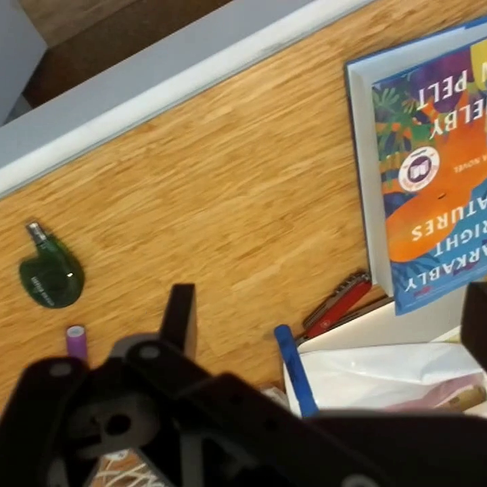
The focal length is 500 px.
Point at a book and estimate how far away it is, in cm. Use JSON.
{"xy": [464, 169], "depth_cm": 41.6}
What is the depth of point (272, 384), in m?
0.591
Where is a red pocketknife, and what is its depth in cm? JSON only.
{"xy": [338, 308], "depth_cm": 51.9}
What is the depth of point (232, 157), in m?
0.416
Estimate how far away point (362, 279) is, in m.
0.509
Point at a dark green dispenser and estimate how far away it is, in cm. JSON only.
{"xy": [53, 274], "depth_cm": 43.1}
